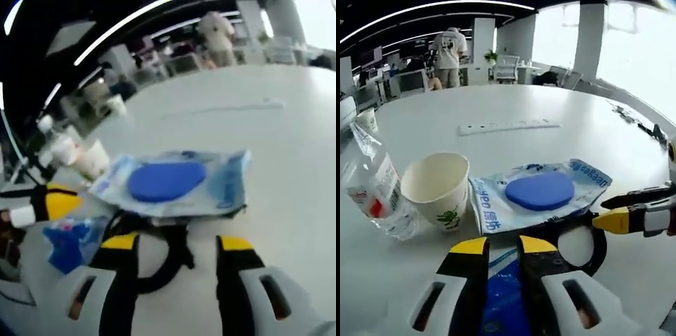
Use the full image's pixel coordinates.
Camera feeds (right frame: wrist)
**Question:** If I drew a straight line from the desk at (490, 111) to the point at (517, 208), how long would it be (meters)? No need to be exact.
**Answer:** 0.37

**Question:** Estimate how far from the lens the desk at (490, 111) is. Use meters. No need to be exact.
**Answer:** 0.47

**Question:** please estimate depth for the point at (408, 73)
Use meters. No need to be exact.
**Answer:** 1.30

